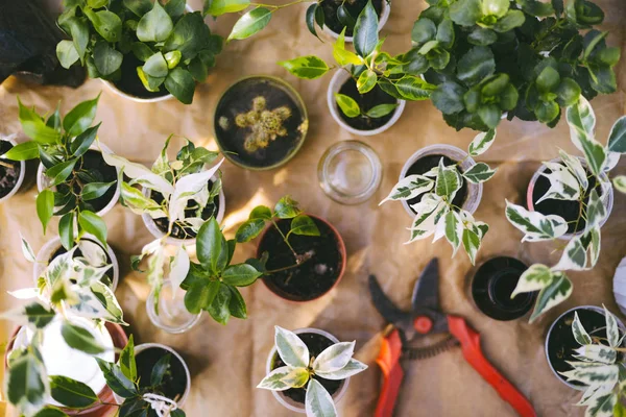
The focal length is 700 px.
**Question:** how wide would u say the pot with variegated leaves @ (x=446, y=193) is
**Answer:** About 8.5 centimetres

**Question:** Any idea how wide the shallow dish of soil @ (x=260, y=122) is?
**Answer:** About 10.8 centimetres

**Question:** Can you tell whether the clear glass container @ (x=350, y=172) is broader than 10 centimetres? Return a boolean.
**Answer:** False

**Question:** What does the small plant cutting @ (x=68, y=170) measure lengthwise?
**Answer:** About 12.9 centimetres

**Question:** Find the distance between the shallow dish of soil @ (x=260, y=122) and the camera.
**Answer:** About 79.0 centimetres

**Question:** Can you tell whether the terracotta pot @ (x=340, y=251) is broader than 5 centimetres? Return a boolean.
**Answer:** True

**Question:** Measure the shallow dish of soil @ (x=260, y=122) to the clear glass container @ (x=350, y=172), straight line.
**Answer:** About 12.2 centimetres

